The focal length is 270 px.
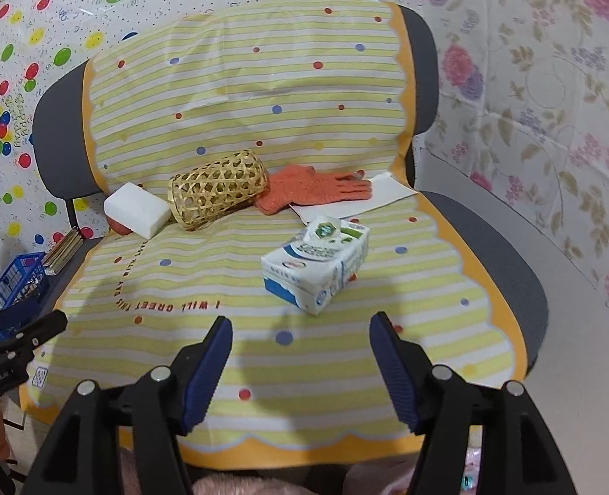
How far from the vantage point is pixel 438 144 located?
0.653 metres

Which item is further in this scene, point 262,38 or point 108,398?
point 262,38

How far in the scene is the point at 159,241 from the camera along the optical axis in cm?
35.9

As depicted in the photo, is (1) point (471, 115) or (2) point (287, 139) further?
(1) point (471, 115)

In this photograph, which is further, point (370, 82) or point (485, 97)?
point (485, 97)

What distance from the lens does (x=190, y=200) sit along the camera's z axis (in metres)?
0.355

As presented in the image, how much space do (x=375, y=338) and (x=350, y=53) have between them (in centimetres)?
41.6

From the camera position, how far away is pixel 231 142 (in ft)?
1.297

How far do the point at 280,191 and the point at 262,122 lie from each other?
0.378ft

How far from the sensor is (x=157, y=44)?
29.6cm

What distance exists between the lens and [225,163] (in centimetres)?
35.2

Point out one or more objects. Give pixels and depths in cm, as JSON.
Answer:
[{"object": "carton", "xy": [315, 260], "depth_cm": 24.6}]

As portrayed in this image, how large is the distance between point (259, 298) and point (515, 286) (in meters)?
0.283

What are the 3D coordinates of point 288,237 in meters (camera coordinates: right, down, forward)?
(-0.020, -0.013, 0.347)

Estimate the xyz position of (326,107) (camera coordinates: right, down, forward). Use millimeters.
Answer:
(35, -218, 382)

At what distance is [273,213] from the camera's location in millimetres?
397

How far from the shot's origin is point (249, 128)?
38.6cm

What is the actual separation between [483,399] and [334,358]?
0.154 meters
